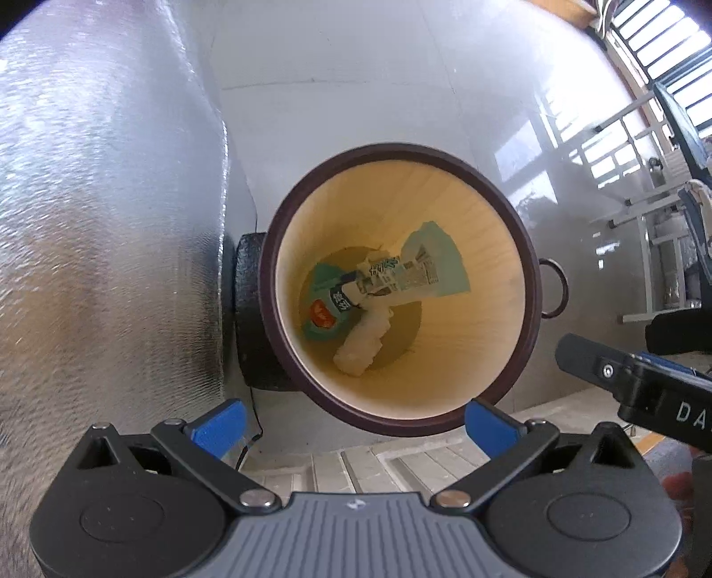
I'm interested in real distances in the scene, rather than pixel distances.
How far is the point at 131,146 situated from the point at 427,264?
32.8 cm

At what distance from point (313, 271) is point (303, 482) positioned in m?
0.368

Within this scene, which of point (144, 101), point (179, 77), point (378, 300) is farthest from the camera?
point (378, 300)

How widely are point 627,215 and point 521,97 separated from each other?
59.8 cm

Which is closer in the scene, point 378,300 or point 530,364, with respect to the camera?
point 378,300

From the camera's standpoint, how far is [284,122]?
2.502 ft

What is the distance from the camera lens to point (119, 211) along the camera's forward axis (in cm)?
17.3

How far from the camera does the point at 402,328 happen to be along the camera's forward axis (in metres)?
0.477

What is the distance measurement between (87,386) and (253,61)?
1.071 meters

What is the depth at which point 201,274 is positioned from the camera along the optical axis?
34.5cm

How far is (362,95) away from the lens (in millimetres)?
808

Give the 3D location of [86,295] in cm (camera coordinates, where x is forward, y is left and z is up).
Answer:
(14.1, 15.2, 1.6)

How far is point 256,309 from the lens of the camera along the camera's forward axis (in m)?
0.493

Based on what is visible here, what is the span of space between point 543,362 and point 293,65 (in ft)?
3.835

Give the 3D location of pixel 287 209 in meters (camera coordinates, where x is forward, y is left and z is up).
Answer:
(0.225, 0.050, 0.083)

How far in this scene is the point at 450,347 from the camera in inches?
14.86

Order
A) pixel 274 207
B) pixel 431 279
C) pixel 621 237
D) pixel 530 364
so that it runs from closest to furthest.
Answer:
pixel 431 279 → pixel 274 207 → pixel 530 364 → pixel 621 237

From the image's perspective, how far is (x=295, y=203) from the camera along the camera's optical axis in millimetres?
226

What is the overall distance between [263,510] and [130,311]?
20.0cm

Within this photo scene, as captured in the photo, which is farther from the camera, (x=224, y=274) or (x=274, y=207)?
(x=274, y=207)

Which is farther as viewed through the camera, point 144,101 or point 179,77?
point 179,77

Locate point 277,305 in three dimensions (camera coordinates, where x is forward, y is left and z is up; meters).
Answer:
(0.224, 0.054, 0.013)

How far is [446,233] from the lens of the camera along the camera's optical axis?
0.354m
